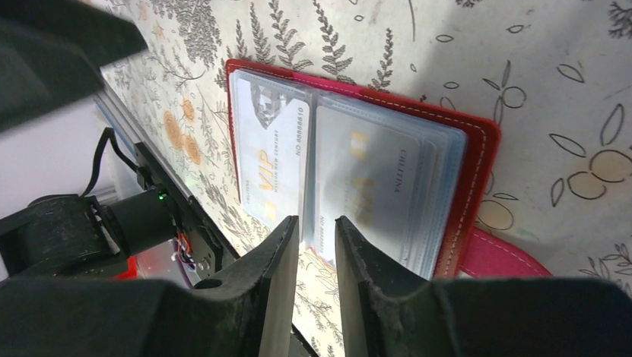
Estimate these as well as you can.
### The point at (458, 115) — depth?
11.2 centimetres

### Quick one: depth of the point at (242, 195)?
22.1 centimetres

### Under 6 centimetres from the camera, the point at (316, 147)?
no

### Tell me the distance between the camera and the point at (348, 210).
15.3 centimetres

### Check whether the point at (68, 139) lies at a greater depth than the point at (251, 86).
yes

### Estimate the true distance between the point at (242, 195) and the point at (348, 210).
9.3 centimetres

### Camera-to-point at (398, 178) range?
12.6 centimetres

